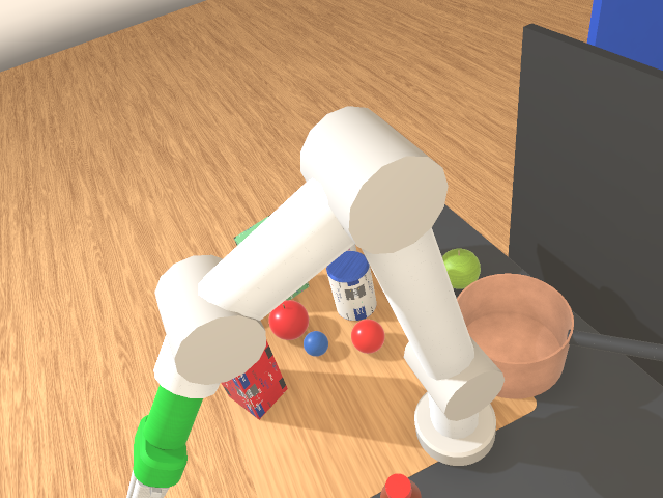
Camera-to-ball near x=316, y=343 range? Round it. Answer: 0.89m
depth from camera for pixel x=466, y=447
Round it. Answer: 0.72m
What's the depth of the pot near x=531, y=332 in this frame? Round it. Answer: 0.87m
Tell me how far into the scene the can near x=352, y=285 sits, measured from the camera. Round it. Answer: 0.89m
